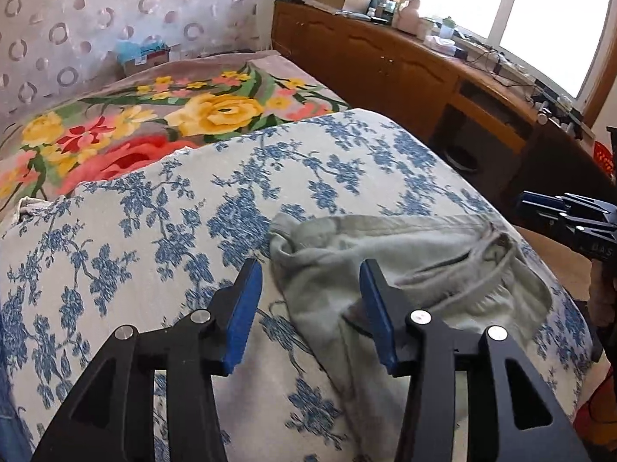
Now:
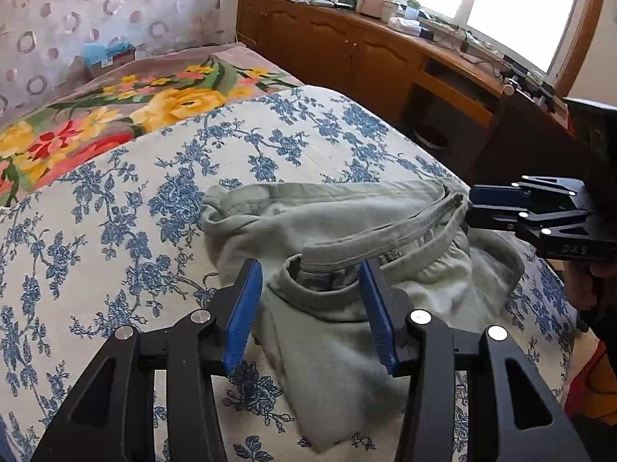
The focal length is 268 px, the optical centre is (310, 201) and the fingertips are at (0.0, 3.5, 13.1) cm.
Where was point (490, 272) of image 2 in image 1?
[526, 307]
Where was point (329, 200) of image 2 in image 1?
[389, 233]
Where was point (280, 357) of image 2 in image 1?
[351, 385]
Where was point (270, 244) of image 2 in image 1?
[341, 277]
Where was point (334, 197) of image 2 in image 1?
[392, 230]
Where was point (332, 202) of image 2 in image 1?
[391, 235]
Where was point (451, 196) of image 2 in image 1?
[497, 234]
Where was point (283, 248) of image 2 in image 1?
[352, 281]
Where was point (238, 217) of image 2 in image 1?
[311, 250]
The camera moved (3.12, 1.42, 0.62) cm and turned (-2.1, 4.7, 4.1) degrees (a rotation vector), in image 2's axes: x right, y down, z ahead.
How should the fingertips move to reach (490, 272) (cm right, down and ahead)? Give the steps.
In image 1: (526, 307)
Lens distortion: too large to triangulate
Estimated depth ~ 16.4 cm
Right of the camera ~ 13.6 cm
Down from the camera ~ 5.4 cm
From the fingertips = (right, down, depth) - fingertips = (13.6, 5.4, 16.4) - (0.0, 3.5, 13.1) = (13.6, 1.9, 3.3) cm
Would the fingertips close on that exact spot? no
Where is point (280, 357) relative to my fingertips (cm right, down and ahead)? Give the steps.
In image 1: (351, 385)
Lens distortion: too large to triangulate
Estimated depth ~ 11.7 cm
Right of the camera ~ -1.5 cm
Down from the camera ~ 7.8 cm
From the fingertips = (right, down, depth) - fingertips = (-1.5, 7.8, 11.7) - (0.0, 3.5, 13.1) = (-1.5, 4.3, -1.4) cm
Would the fingertips close on that exact spot? no
